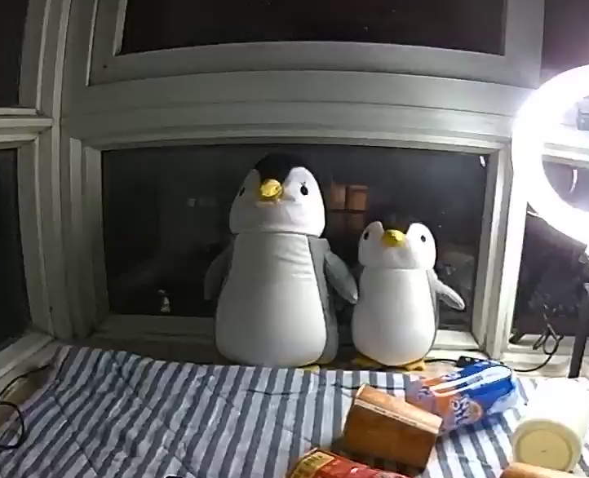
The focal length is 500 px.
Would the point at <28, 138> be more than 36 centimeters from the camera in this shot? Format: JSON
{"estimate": true}
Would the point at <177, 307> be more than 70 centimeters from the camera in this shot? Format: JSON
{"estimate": true}
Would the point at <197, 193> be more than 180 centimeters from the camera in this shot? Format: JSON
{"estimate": false}
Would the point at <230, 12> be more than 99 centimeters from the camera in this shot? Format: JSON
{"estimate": false}
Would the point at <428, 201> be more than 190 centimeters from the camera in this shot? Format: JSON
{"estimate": false}
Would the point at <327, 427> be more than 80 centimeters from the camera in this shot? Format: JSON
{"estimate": false}
